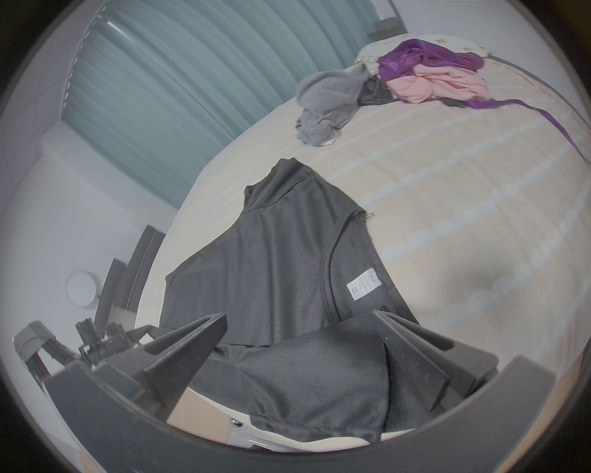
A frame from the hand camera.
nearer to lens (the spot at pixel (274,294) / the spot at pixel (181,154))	The spot at pixel (274,294).
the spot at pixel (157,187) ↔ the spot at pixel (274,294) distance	269.4 cm.
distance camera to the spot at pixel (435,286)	10.8 cm.
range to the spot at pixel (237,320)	20.7 cm.
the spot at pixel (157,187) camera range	181.6 cm.
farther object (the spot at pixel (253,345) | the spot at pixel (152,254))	The spot at pixel (152,254).
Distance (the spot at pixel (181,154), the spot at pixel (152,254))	134.0 cm.
